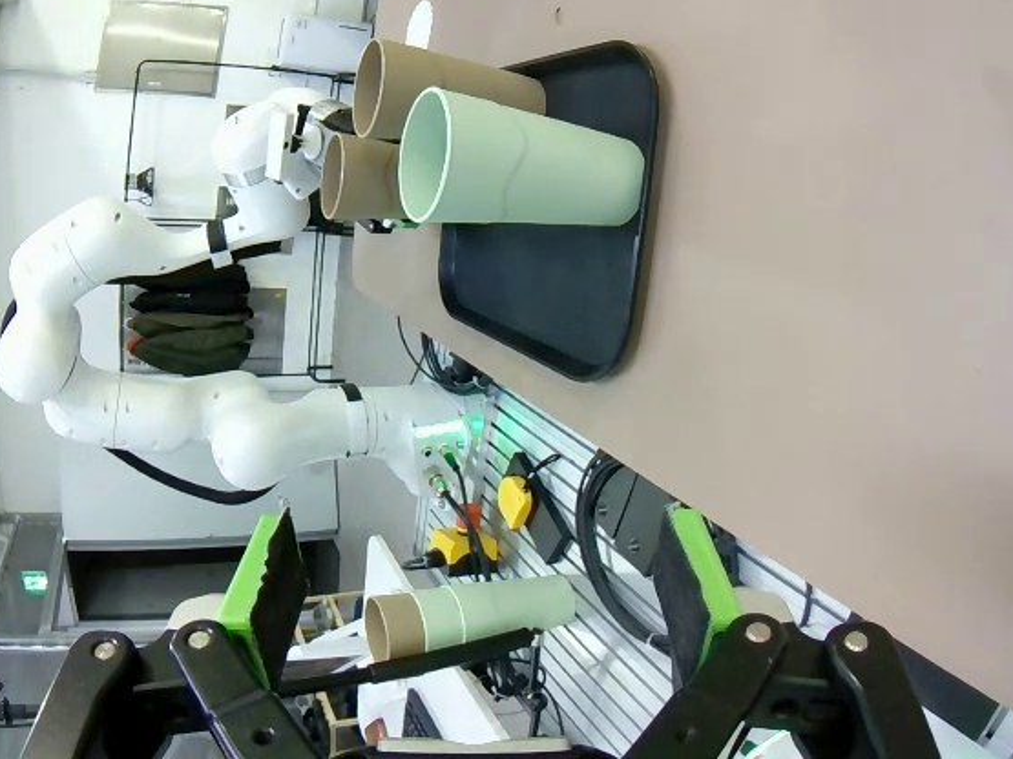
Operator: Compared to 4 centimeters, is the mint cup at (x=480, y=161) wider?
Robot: Yes
